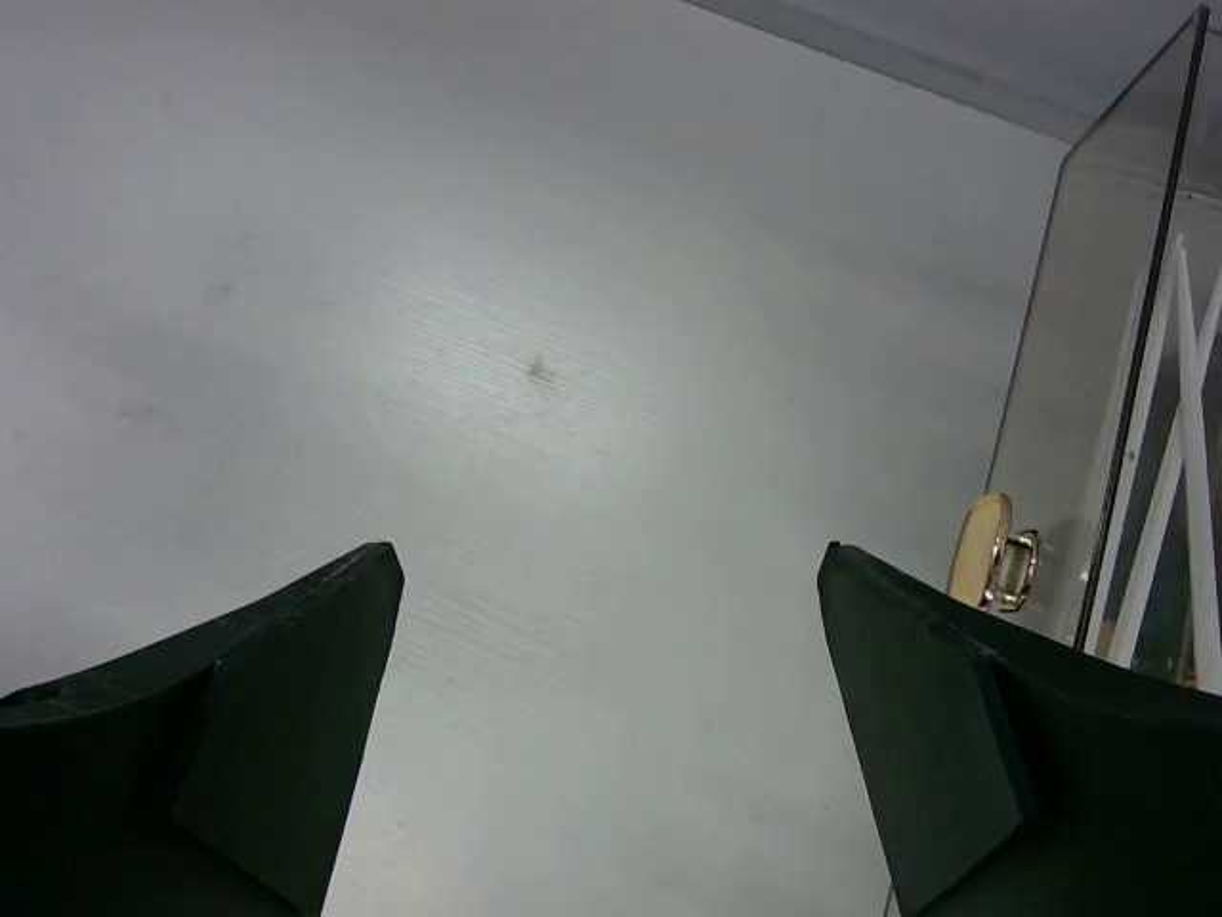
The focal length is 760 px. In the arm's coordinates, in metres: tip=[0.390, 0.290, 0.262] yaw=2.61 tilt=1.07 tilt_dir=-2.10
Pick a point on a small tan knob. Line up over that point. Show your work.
Small tan knob: at (988, 551)
Where the gripper would land: (615, 600)
Gap right in the image ≈ 0.103 m
Gap up in the image ≈ 0.007 m
Image right, in the arm's axes = (cos(yaw), sin(yaw)) = (cos(2.61), sin(2.61)) = (-0.862, 0.507)
Image up, in the arm's axes = (-sin(yaw), cos(yaw)) = (-0.507, -0.862)
Move = gap right × image right + gap up × image up = 0.103 × (-0.862, 0.507) + 0.007 × (-0.507, -0.862) = (-0.092, 0.046) m
New position = tip + move = (0.390, 0.290) + (-0.092, 0.046) = (0.298, 0.336) m
Distance to move = √((-0.092)² + 0.046²) = 0.103 m
Lined up before the move (within 0.02 m)? 0.103 ≥ 0.02, so no
